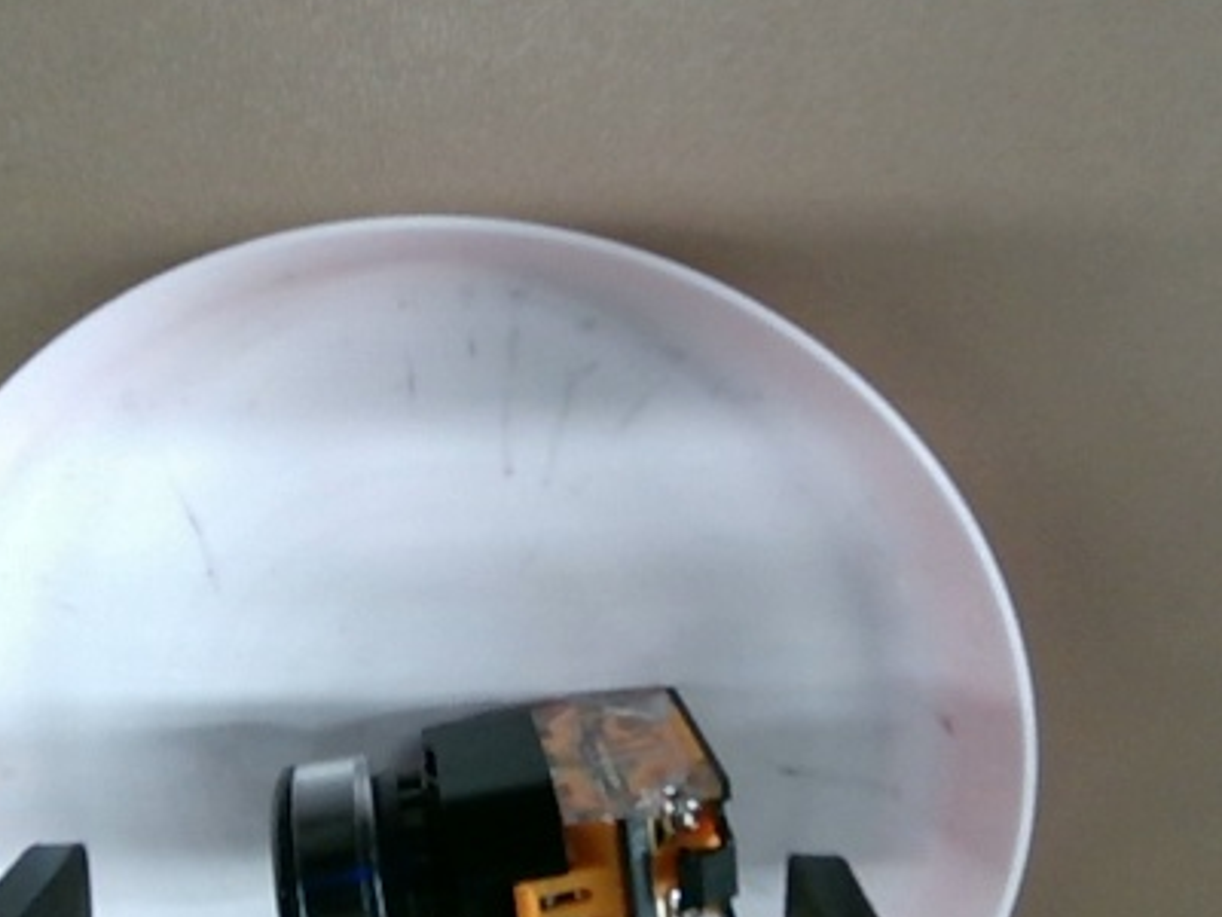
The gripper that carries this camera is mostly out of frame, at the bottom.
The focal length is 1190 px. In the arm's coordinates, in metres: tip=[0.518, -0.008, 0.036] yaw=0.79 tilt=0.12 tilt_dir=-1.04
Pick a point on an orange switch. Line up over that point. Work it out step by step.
Orange switch: at (505, 860)
Spot straight below the gripper: (452, 859)
Offset right in the picture ≈ 0.008 m
Offset up in the picture ≈ 0.000 m
Picture right, in the arm's axes = (cos(yaw), sin(yaw)) = (cos(0.79), sin(0.79)) = (0.704, 0.710)
Picture up, in the arm's axes = (-sin(yaw), cos(yaw)) = (-0.710, 0.704)
Move = offset right * picture right + offset up * picture up = 0.008 * (0.704, 0.710) + 0.000 * (-0.710, 0.704) = (0.006, 0.006) m
Goal = tip + move = (0.518, -0.008) + (0.006, 0.006) = (0.524, -0.002) m
Distance to move = sqrt(0.006^2 + 0.006^2) = 0.008 m
Already lined up (within 0.02 m)? 0.008 < 0.02, so yes
